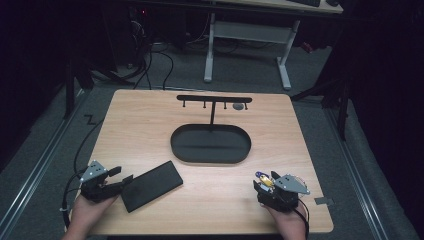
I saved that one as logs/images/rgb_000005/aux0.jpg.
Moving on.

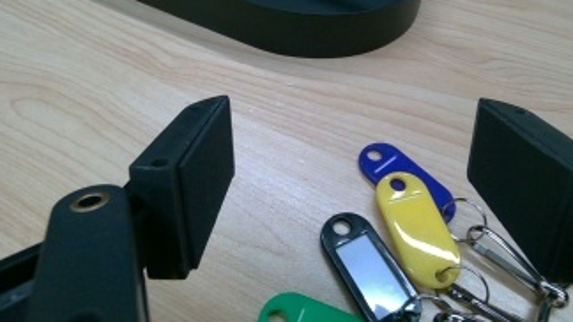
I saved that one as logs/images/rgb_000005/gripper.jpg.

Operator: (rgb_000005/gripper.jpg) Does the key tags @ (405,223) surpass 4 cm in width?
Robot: no
